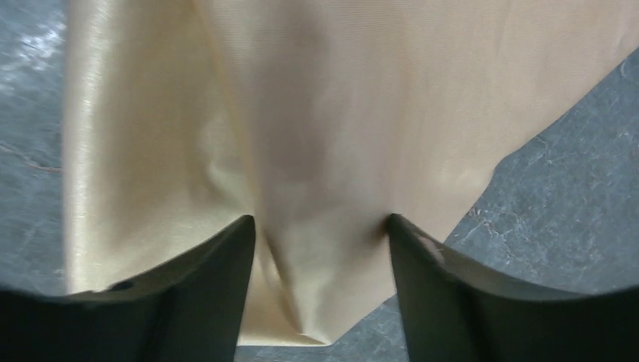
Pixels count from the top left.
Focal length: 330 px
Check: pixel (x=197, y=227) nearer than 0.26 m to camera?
Yes

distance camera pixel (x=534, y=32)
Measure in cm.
Around 14.8 cm

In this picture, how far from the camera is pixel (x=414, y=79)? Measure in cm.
Around 13.5 cm

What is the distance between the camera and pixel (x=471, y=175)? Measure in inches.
Around 6.9 in

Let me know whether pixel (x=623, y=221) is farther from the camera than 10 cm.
Yes

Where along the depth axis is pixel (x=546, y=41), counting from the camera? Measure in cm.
Around 15.3 cm

